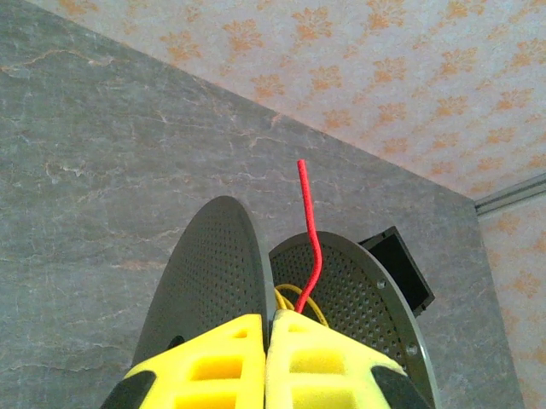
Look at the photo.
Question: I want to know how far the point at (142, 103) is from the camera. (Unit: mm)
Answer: 458 millimetres

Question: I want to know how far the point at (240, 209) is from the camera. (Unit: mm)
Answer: 138 millimetres

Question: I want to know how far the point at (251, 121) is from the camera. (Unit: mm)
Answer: 545 millimetres

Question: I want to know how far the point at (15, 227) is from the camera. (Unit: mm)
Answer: 332 millimetres

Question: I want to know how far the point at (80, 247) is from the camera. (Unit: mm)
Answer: 354 millimetres

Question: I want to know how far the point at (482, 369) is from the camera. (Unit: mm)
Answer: 595 millimetres

